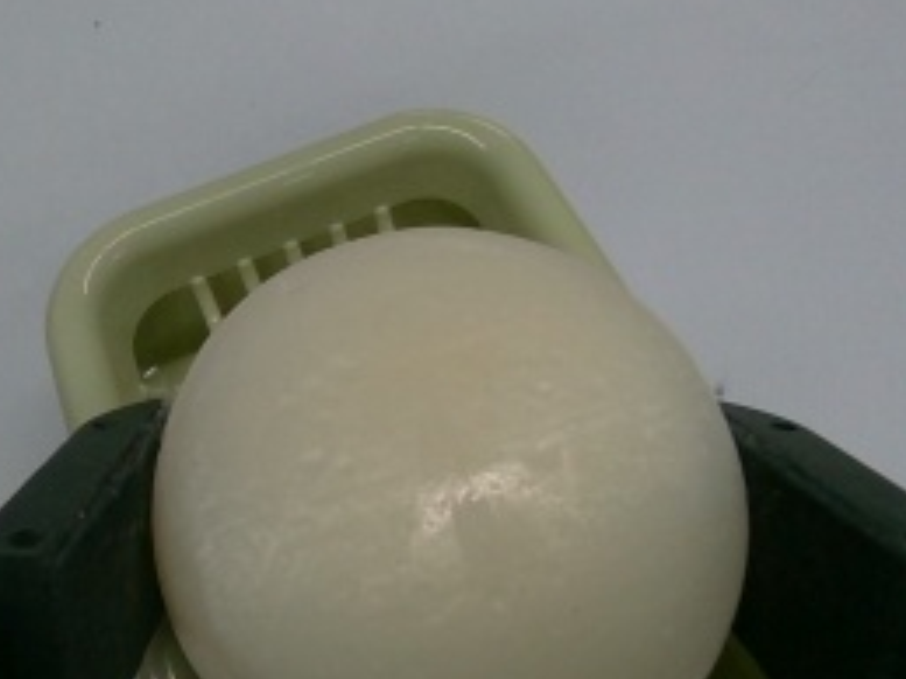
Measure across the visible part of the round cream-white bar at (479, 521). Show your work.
True size ≈ 6.0 cm
Endpoints: (155, 521), (743, 521)
Apparent size = 743 - 155 = 588 px
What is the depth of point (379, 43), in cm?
17.9
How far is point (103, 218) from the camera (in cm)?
16.4
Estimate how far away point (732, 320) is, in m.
0.146
